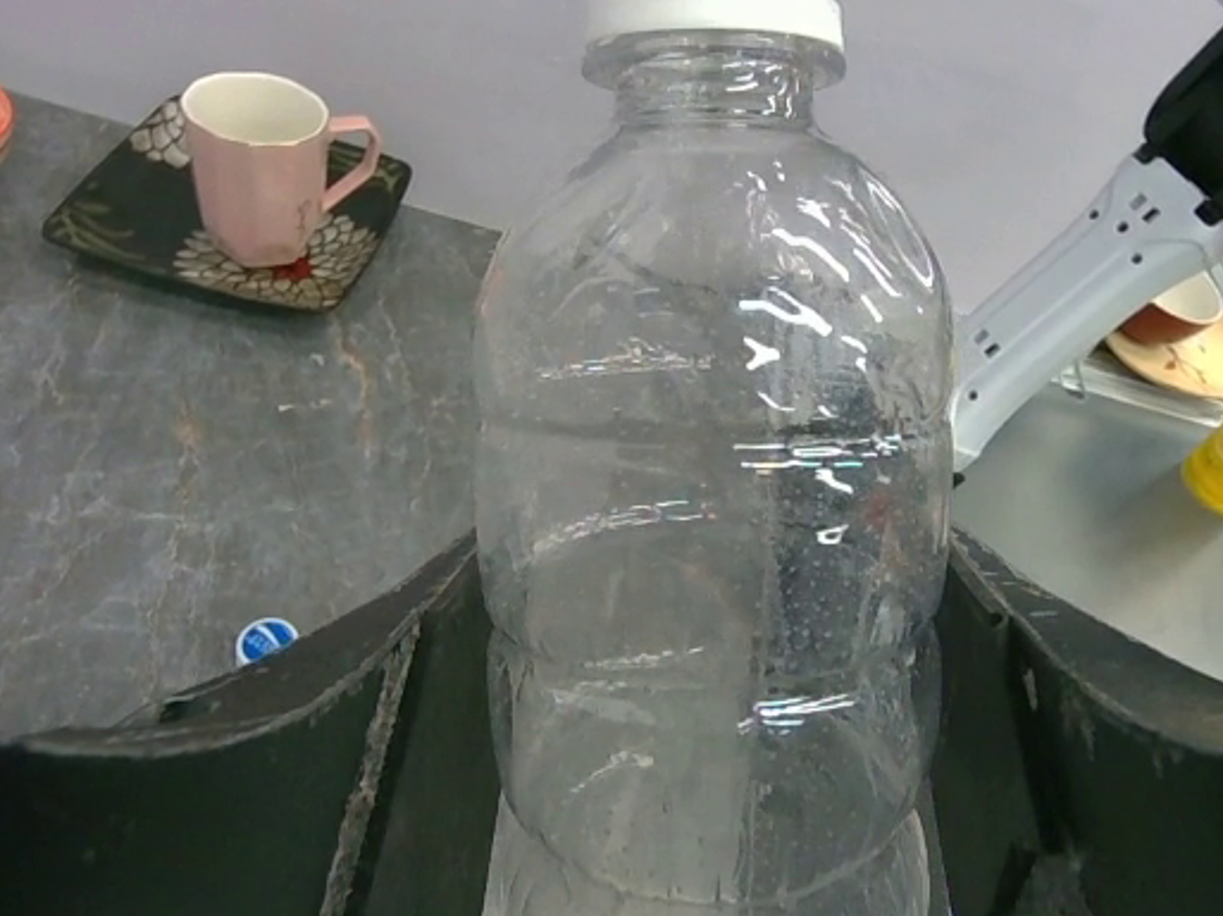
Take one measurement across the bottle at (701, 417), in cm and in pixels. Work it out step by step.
True size ≈ 5.3 cm
Edges: (480, 417), (950, 417)
Size in pixels = 950 − 480 = 470 px
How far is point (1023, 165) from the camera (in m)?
0.776
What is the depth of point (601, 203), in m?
0.099
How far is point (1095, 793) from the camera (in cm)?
7.6
